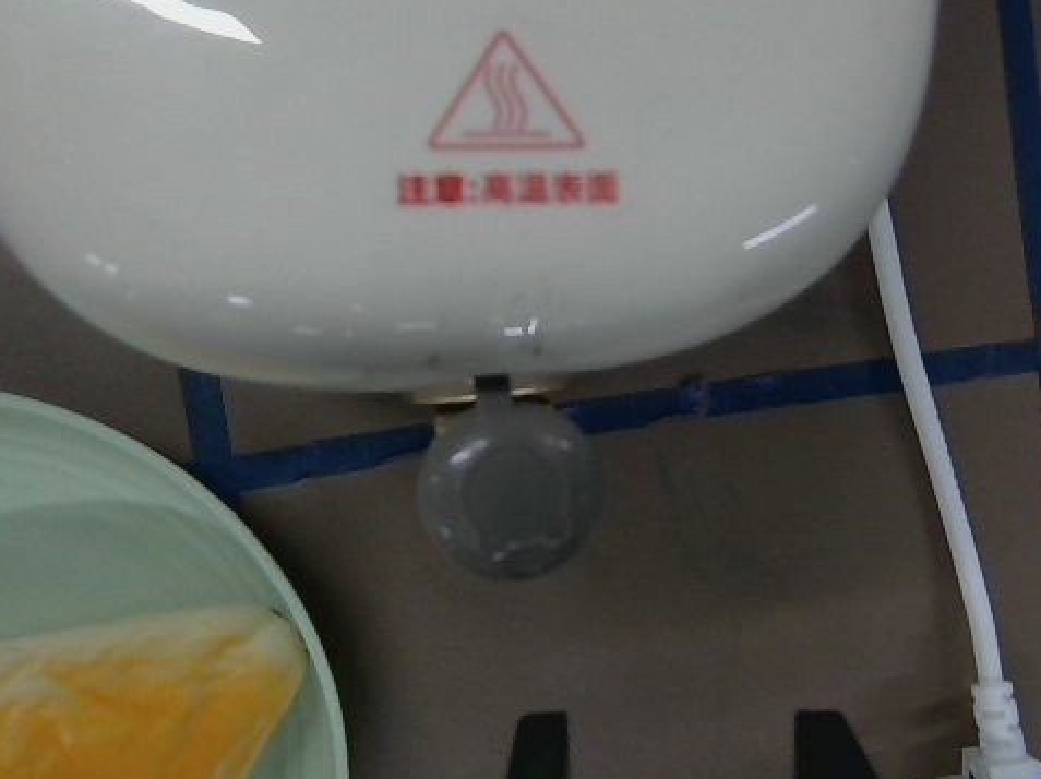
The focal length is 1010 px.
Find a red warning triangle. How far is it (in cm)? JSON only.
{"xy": [507, 108], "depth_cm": 11.8}
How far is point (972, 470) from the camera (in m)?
0.291
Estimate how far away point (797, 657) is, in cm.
28.7
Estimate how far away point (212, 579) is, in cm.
26.1
